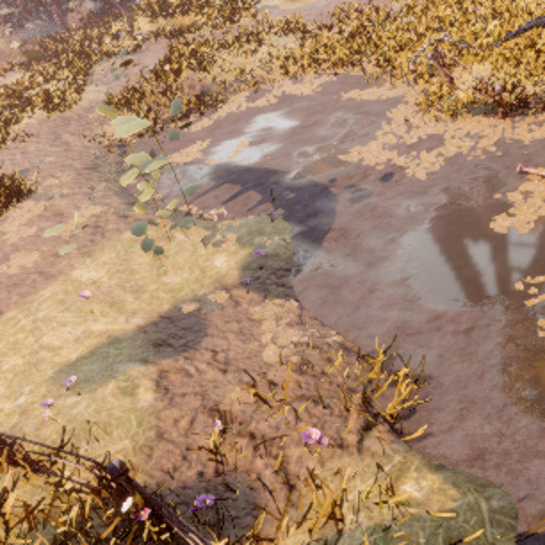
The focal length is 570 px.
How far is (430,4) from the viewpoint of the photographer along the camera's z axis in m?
20.0

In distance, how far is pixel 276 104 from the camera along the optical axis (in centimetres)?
1740

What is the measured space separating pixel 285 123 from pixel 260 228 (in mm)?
5724

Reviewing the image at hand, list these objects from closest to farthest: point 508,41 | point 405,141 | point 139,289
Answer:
point 139,289 < point 405,141 < point 508,41

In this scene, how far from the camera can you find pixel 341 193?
1165cm

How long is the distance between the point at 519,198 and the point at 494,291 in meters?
2.60

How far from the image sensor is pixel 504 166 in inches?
419

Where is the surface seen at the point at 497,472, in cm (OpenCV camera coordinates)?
(230, 204, 531)

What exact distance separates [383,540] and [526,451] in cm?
191

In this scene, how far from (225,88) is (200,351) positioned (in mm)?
12882

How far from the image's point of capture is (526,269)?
7.91m

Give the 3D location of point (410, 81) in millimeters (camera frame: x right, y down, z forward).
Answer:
(3797, -5001, 15948)

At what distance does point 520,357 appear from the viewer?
21.4ft

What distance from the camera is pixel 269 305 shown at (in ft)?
29.3

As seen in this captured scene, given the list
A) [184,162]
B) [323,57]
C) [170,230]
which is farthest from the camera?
[323,57]

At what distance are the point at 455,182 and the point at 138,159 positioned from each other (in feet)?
18.1

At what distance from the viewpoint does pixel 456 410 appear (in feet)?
20.2

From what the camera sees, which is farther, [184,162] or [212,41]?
[212,41]

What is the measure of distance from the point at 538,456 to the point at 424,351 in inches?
85.7

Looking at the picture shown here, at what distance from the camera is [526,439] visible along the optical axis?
553 cm

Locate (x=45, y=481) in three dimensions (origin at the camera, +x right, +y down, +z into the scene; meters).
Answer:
(-2.21, 2.11, 5.84)

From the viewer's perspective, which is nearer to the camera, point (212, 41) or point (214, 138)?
point (214, 138)
